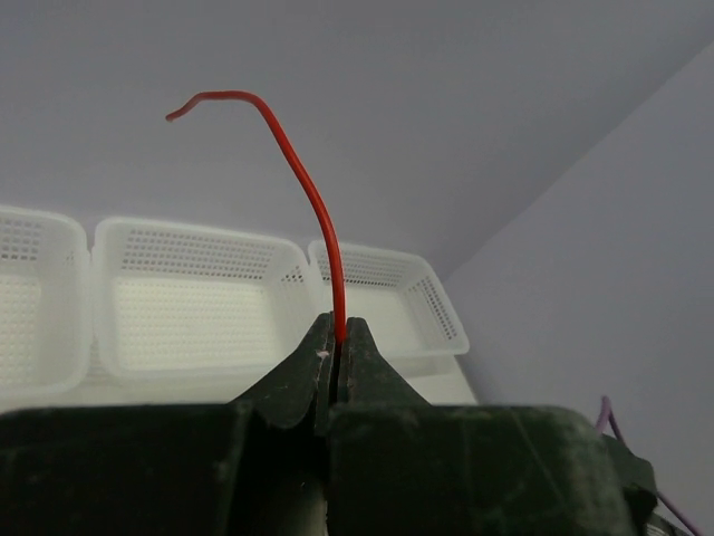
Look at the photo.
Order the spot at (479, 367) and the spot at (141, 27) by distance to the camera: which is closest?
the spot at (141, 27)
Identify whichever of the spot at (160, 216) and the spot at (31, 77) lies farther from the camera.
the spot at (160, 216)
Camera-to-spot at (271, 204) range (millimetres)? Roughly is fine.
741 millimeters
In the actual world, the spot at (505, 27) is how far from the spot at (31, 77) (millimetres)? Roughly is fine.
589 millimeters
